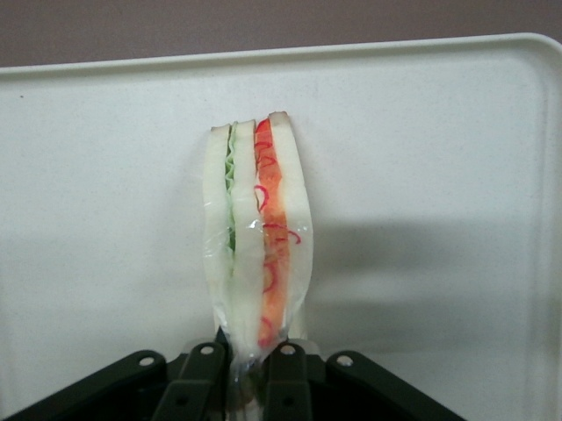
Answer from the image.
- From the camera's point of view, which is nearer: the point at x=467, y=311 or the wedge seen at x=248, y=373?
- the wedge seen at x=248, y=373
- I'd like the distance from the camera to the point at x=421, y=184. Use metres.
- 0.207 meters
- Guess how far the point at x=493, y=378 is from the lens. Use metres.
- 0.223 meters
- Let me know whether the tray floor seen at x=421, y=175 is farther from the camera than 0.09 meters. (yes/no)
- yes
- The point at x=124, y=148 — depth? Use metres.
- 0.208 meters
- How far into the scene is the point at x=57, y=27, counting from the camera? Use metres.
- 0.201 meters
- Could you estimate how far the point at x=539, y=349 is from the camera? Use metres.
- 0.219 meters
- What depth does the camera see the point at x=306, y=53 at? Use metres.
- 0.197 meters
